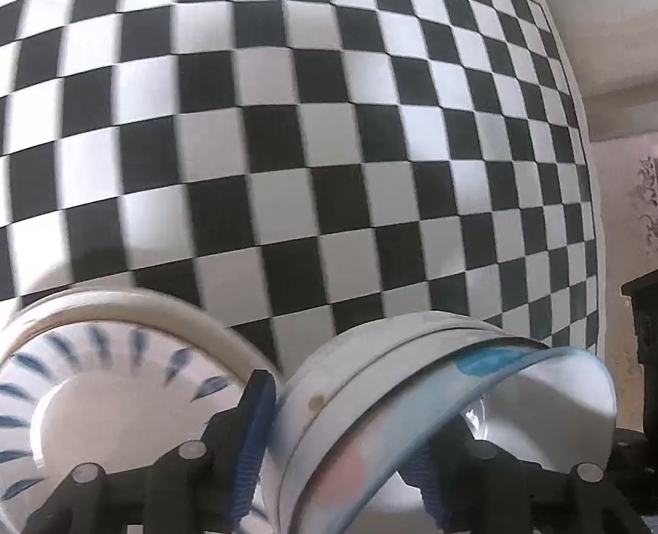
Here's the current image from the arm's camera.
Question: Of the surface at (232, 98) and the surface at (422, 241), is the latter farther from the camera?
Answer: Yes.

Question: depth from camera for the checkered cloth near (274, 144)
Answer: About 22.2 cm.

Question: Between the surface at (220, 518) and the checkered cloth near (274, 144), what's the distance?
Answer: About 20.5 cm.

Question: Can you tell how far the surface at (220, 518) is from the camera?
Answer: About 6.2 cm.

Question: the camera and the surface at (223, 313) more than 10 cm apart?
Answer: Yes.

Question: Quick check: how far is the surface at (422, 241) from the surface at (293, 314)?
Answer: About 10.9 cm.

